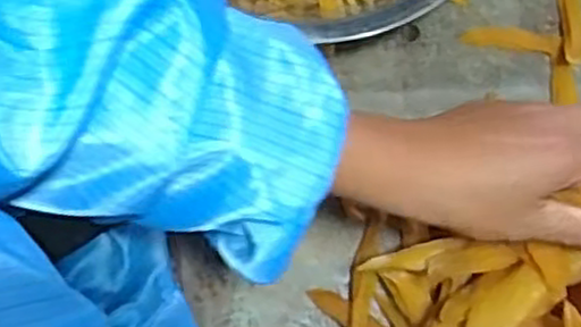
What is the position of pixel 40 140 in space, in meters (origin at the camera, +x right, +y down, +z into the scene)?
(-0.087, -0.008, 0.298)

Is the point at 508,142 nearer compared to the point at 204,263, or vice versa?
the point at 508,142

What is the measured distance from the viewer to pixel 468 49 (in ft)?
1.84

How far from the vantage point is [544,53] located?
1.799ft

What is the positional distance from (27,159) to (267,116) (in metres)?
0.09

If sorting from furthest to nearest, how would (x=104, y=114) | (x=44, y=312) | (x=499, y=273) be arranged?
(x=499, y=273) > (x=104, y=114) > (x=44, y=312)

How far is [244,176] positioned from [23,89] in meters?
0.09

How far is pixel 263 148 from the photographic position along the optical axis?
328mm

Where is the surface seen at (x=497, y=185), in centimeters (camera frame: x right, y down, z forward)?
(9.8, 1.1, 37.7)

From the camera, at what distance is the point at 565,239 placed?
406 mm

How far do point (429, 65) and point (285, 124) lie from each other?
0.26 metres

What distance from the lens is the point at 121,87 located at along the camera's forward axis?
31.0 centimetres

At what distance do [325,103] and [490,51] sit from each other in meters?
0.25

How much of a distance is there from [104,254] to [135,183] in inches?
4.95

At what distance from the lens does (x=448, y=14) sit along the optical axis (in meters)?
0.57

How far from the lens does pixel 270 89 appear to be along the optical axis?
0.34 m

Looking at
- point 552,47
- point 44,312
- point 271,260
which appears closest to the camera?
point 44,312

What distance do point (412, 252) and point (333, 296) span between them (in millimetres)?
76

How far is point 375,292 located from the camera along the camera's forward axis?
1.718 ft

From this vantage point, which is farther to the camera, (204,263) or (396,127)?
(204,263)

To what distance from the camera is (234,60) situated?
33.0 centimetres

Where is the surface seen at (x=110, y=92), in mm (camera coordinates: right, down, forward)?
(-65, -26, 309)
